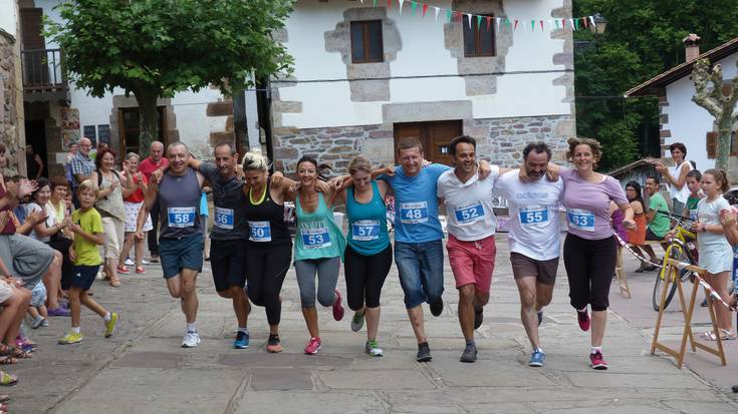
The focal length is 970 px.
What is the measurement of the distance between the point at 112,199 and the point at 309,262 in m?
4.88

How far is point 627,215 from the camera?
7.39 metres

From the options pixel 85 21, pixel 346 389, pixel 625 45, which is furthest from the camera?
pixel 625 45

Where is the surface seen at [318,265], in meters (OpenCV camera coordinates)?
(-0.40, 0.47, 7.79)

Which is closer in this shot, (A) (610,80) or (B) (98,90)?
(B) (98,90)

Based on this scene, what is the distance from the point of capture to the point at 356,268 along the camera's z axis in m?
7.70

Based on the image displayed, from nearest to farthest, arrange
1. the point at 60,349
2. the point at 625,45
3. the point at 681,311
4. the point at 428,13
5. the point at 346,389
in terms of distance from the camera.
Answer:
the point at 346,389, the point at 60,349, the point at 681,311, the point at 428,13, the point at 625,45

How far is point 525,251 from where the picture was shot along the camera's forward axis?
297 inches

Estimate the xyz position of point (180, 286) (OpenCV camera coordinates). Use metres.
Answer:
(-1.57, 0.66, 8.07)

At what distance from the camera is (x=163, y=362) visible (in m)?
7.43

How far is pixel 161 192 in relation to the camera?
26.5ft

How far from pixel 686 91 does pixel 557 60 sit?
5.57 m

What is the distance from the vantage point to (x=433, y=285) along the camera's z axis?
768cm

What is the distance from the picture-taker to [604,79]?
43031 millimetres

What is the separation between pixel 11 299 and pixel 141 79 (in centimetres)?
781

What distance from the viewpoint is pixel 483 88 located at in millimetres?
21844

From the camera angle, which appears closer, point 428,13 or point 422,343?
point 422,343

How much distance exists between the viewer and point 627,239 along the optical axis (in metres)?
13.1

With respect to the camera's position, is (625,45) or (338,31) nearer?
(338,31)

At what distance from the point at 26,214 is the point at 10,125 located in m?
3.04

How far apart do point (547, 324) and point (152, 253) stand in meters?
6.65

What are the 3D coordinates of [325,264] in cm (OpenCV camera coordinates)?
(-34, 46, 773)

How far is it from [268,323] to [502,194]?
7.87ft
